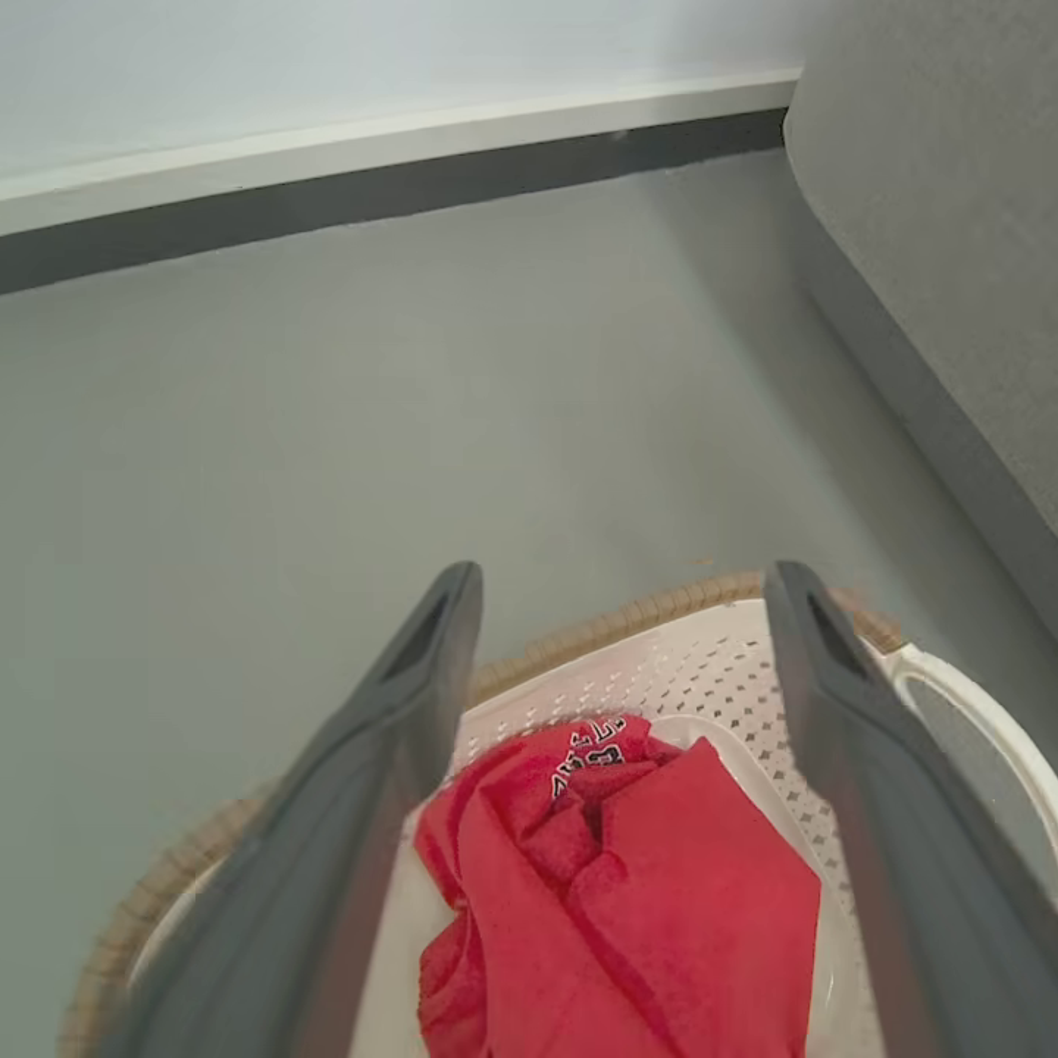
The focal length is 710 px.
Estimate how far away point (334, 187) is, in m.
0.45
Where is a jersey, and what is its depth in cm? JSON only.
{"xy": [622, 897], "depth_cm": 27.3}
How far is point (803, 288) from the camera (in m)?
0.56
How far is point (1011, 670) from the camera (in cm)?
46.7
